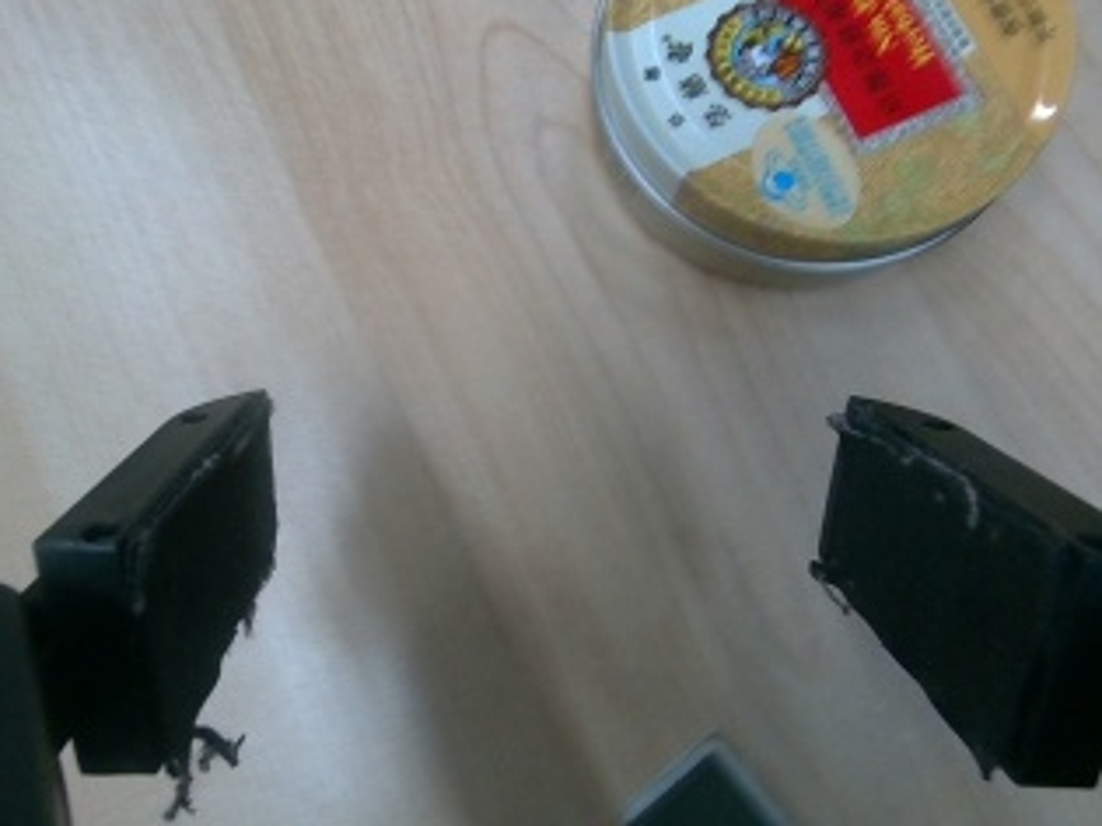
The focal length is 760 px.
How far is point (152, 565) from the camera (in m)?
0.07
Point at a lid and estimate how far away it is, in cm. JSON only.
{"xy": [834, 113], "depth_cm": 11.3}
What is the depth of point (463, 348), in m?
0.13
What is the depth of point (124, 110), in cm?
14.2
